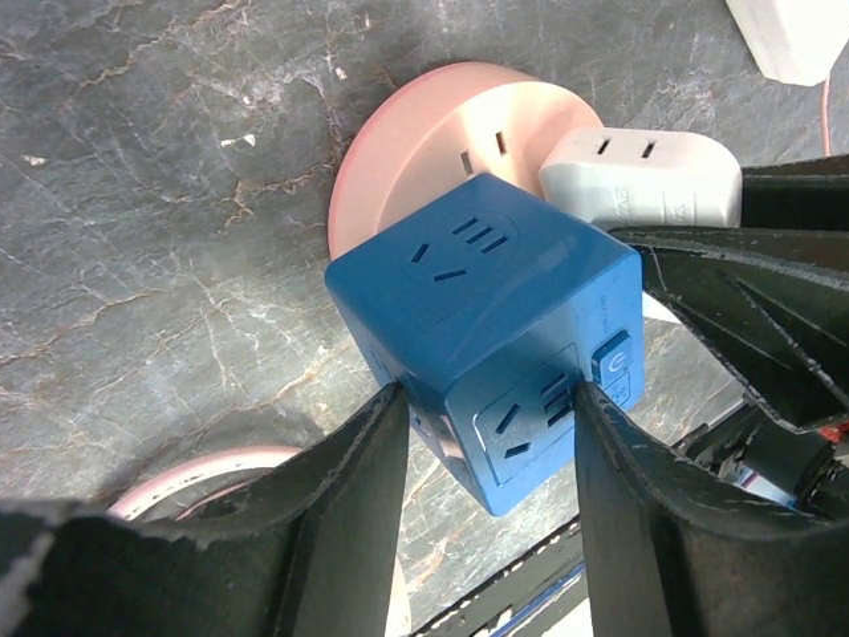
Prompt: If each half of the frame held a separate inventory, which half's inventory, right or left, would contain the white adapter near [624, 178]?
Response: right

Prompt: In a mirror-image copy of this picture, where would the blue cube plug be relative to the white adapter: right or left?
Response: right

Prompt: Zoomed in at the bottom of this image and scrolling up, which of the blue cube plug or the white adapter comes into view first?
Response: the blue cube plug

